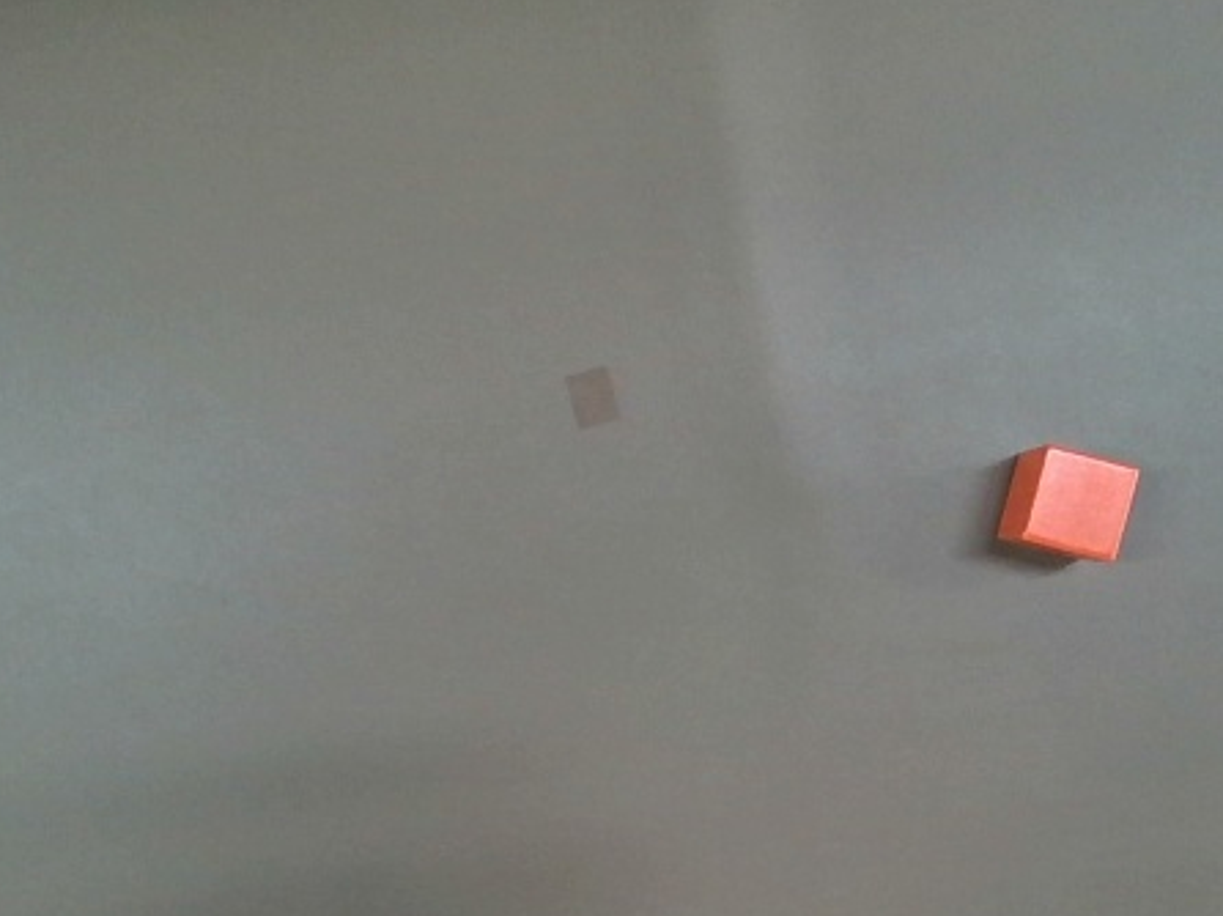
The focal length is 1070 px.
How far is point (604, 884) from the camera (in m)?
0.602
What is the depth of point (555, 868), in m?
0.602
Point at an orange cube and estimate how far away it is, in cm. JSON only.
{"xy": [1070, 500], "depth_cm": 54.1}
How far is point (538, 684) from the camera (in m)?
0.594
